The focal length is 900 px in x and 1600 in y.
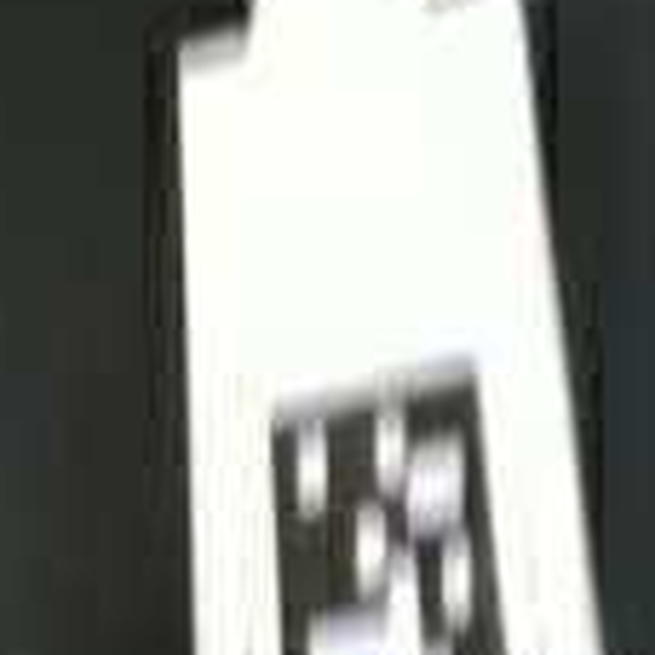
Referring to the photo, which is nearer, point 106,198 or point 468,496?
point 468,496

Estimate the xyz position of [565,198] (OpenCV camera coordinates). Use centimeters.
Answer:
(3.2, -1.0, 12.3)

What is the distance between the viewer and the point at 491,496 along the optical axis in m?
0.078

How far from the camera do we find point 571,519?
77 millimetres

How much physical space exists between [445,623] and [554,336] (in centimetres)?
1.8

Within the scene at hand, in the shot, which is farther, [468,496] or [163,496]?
[163,496]

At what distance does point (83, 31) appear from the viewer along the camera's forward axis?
136 mm

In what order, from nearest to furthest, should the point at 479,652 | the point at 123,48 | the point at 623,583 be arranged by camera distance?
the point at 479,652 → the point at 623,583 → the point at 123,48

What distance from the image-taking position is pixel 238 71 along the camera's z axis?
0.301 ft

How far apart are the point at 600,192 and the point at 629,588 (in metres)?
0.031

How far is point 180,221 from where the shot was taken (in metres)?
0.127

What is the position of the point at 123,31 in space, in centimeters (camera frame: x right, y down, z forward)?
(-3.0, -2.5, 13.5)

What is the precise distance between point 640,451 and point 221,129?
0.059 m

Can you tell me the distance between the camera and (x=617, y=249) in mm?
121

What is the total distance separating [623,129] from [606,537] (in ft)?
0.109

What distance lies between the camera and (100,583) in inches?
4.54

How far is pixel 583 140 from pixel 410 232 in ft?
0.160

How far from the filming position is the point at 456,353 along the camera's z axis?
0.082 m

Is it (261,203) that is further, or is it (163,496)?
(163,496)

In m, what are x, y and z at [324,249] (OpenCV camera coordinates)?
(0.000, -0.004, 0.086)

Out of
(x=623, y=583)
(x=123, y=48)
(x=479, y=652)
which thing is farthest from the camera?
(x=123, y=48)

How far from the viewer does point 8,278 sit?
0.127 metres
